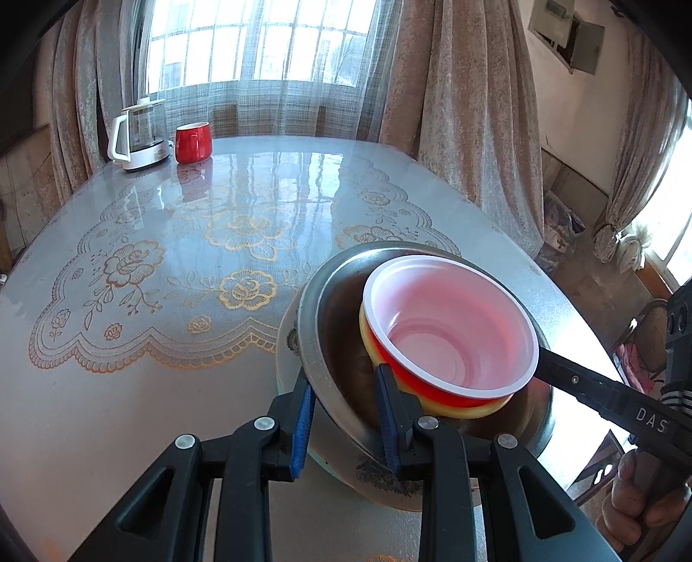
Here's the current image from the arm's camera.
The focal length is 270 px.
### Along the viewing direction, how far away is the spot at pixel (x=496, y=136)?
847 millimeters

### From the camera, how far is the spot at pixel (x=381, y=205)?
419 millimeters

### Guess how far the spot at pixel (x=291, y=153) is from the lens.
567 millimeters

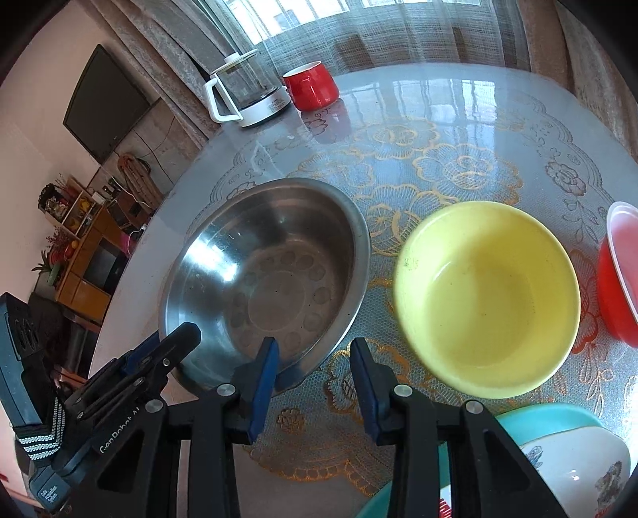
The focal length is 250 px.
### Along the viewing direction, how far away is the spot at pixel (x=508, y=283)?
129 millimeters

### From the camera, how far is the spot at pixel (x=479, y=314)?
132 millimeters

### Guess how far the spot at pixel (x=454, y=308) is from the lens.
141 millimeters

